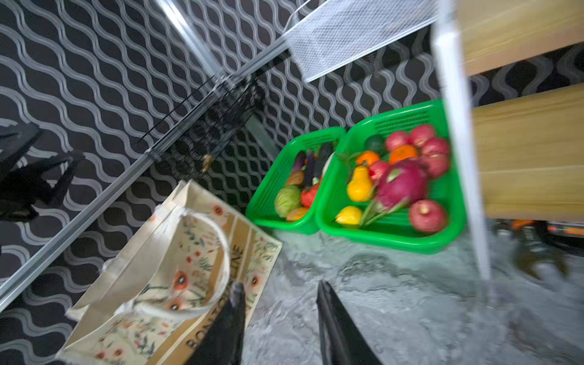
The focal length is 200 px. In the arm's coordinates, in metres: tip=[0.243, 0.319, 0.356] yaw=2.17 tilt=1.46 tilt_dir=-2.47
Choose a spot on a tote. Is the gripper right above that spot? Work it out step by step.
Tote: at (176, 253)
Where the gripper would land: below the picture
Error right in the picture: about -0.279 m
Error up in the picture: about 0.188 m
Picture right, in the arm's axes = (cos(yaw), sin(yaw)) = (cos(2.17), sin(2.17)) = (-0.564, 0.826)
Picture up, in the arm's axes = (-sin(yaw), cos(yaw)) = (-0.826, -0.564)
Move = error right * picture right + error up * picture up = -0.279 * (-0.564, 0.826) + 0.188 * (-0.826, -0.564) = (0.002, -0.336) m
Target = tip + move = (0.243, 0.319) + (0.002, -0.336) = (0.245, -0.017) m
Length of the move = sqrt(0.002^2 + (-0.336)^2) = 0.336 m
Lined up (within 0.02 m)? 0.336 >= 0.02, so no
